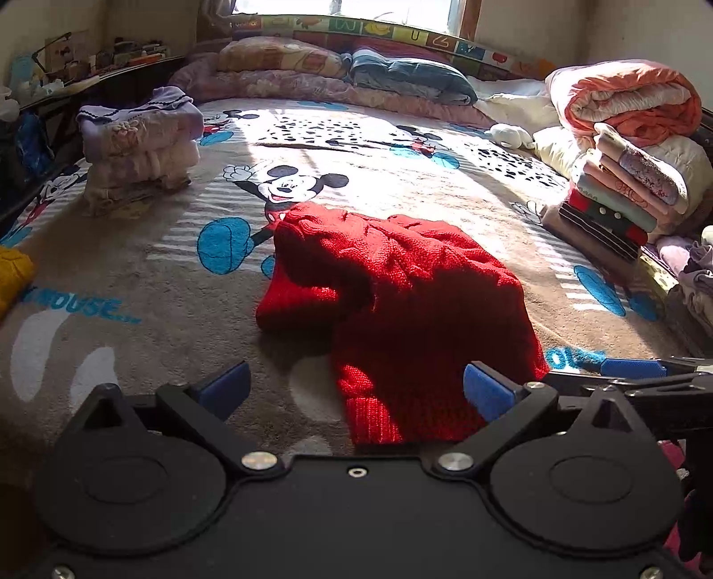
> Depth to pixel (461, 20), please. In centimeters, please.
131.8 cm
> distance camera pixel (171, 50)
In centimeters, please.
130.7 cm
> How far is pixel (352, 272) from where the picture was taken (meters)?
0.282 m
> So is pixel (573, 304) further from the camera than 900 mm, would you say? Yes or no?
no
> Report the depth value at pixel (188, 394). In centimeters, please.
9.0 cm
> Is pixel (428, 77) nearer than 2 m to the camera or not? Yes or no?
yes
